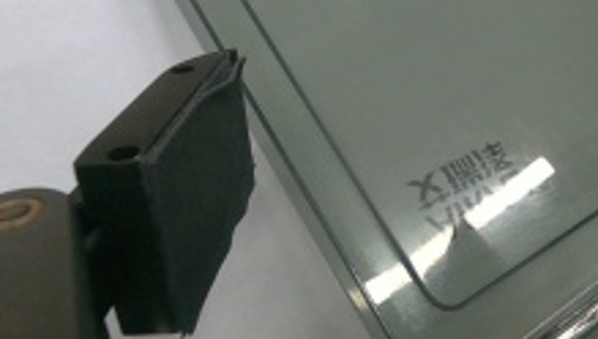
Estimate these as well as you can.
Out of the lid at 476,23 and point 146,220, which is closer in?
point 146,220

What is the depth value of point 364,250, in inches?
5.3

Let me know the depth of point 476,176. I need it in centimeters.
14.4

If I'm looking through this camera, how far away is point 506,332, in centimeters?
13.1

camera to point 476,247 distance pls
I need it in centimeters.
13.7

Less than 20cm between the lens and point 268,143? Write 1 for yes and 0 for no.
1

